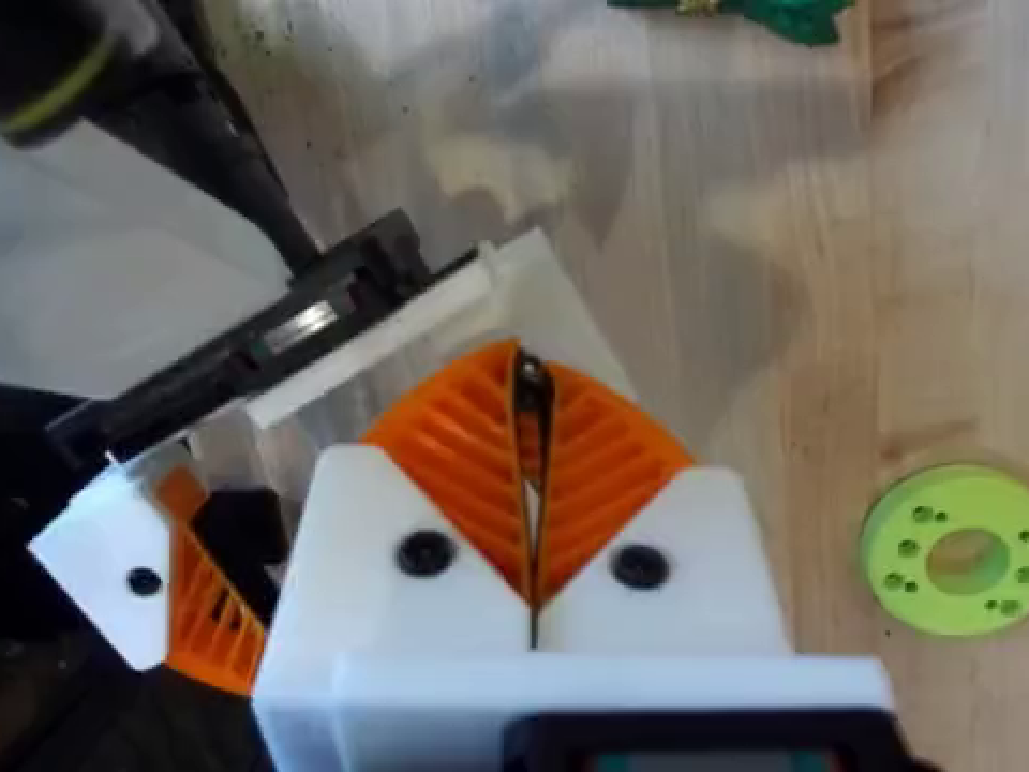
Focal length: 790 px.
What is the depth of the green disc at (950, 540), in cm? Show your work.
True span ≈ 9.1 cm
Opposite edges: (895, 485), (1025, 615)
Span in pixels = √((1025 − 895)² + (615 − 485)²) = 184 px
Depth = focal length × true span ÷ span in pixels = 790 × 9.1 ÷ 184 = 39.1 cm
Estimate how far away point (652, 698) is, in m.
0.10
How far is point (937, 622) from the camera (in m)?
0.39
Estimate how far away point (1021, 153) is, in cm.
34.0
